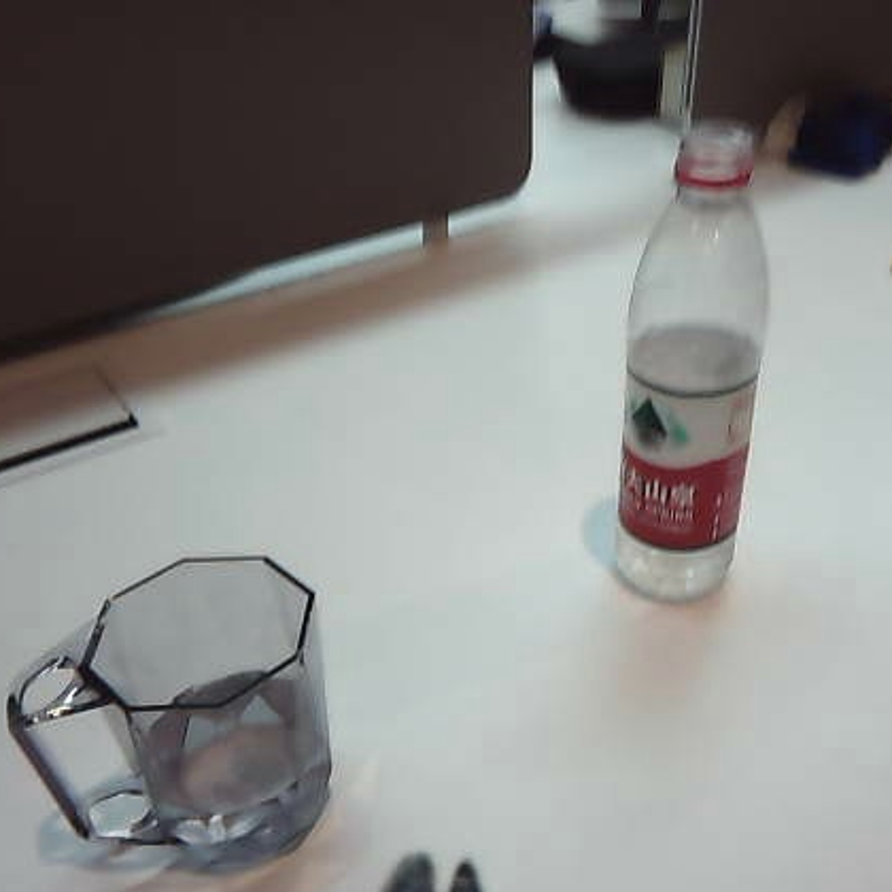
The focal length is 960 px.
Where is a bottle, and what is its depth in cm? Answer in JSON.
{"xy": [697, 306], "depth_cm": 40.8}
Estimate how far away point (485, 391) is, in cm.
67.2
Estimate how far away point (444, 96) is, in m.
0.780
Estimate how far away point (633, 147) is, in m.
1.074
